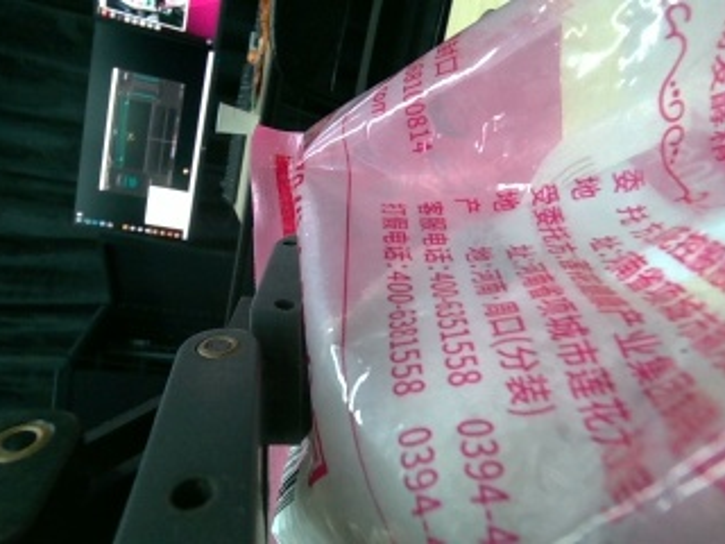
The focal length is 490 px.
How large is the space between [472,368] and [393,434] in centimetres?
1.5

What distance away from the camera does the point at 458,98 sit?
10.7cm

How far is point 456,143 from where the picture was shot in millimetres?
108

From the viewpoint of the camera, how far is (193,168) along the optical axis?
1.445 meters

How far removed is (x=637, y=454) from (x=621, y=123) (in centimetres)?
6.4

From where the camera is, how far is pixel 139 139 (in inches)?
55.15

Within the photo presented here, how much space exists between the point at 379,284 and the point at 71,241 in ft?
6.060

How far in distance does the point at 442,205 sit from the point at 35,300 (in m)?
1.929

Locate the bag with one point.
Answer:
[576,295]

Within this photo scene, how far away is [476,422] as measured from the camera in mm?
65

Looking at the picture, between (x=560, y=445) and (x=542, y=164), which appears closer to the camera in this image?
(x=560, y=445)

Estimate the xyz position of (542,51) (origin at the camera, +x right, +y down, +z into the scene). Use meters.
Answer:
(0.037, -0.046, 0.102)

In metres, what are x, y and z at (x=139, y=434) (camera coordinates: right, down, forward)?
(-0.032, 0.023, 0.070)

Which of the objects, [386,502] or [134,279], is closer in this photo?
[386,502]

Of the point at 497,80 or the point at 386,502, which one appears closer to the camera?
the point at 386,502

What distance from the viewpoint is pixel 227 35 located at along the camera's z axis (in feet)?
4.632

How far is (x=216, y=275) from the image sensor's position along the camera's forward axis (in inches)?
64.44

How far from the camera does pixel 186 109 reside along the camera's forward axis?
1.418m
